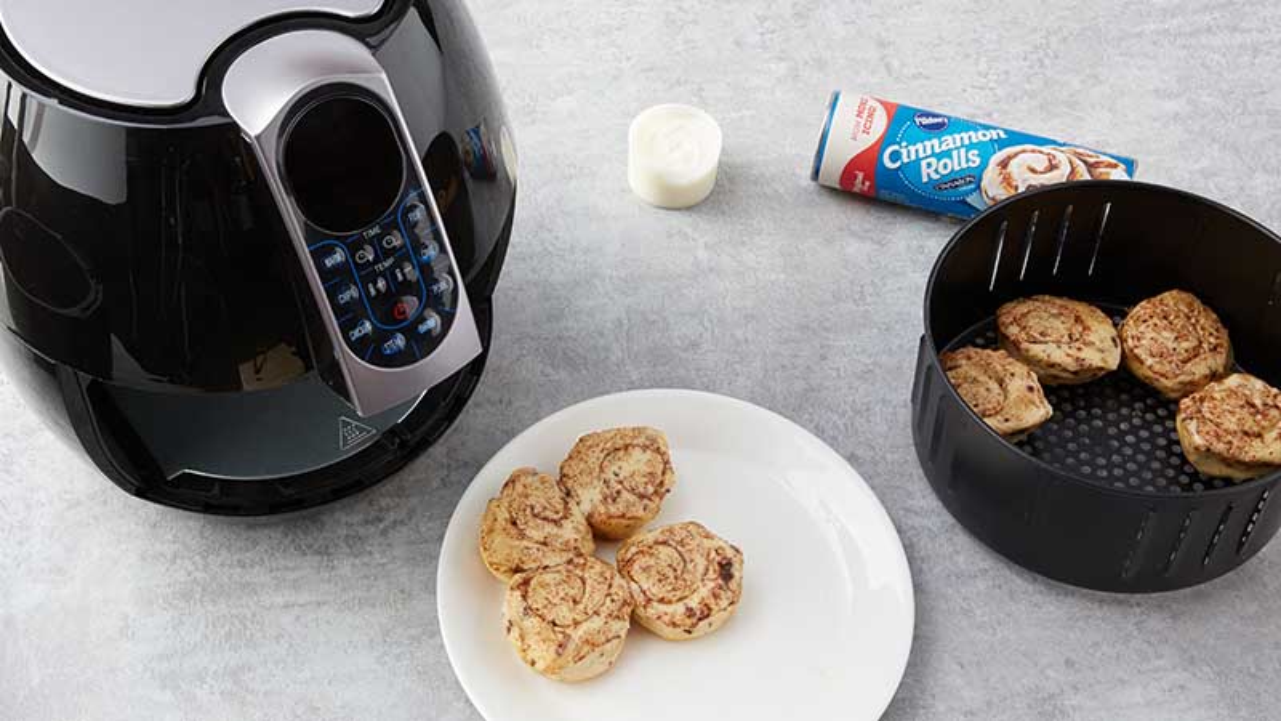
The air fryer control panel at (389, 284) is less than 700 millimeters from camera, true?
no
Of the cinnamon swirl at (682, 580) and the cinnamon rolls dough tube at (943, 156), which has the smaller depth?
Going with the cinnamon swirl.
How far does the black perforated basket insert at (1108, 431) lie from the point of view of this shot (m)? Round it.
Depth: 1.26 meters.
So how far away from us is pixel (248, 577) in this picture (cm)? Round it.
Depth: 122 centimeters.
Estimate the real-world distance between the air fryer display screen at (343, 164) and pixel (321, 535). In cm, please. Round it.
Around 30 centimeters, point to point.
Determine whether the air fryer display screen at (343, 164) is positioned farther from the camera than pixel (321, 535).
no
